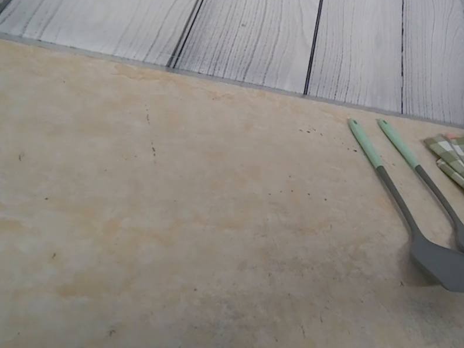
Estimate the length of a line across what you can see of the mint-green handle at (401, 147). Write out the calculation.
True span ~ 9.7 cm
Endpoints: (380, 119), (416, 166)
Span in the image = sqrt((416 - 380)**2 + (166 - 119)**2) = 59 px
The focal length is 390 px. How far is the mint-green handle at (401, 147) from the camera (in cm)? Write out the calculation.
Depth = focal length * true span / span in the image = 390 * 9.7 / 59 = 64.1 cm
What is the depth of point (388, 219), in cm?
50.8
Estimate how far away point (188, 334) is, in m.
0.31
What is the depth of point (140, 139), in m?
0.43
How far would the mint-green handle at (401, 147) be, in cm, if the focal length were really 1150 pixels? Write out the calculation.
Depth = focal length * true span / span in the image = 1150 * 9.7 / 59 = 189.1 cm
